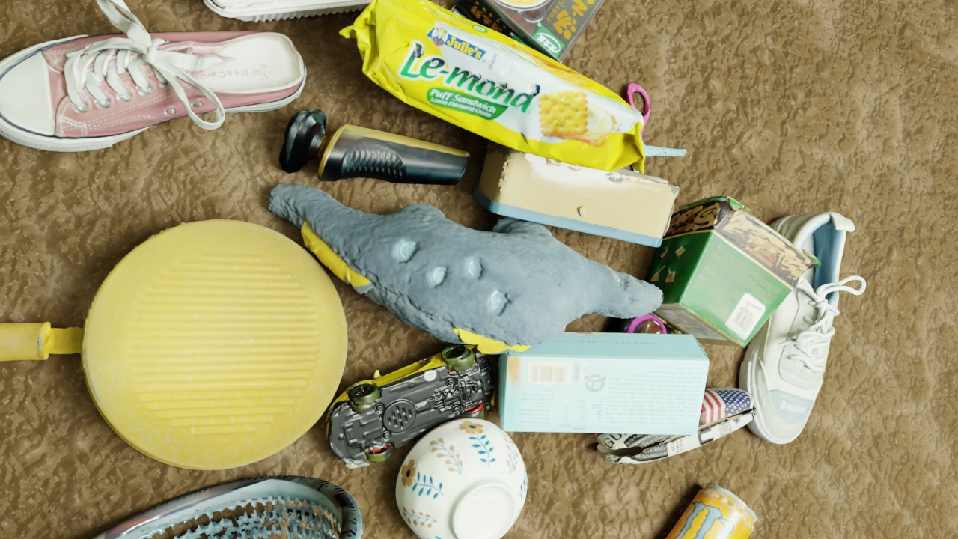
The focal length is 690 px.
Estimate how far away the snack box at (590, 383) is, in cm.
59.7
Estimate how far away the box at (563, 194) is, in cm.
62.0
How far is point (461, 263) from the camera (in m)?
0.516
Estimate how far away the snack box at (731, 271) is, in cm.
65.2
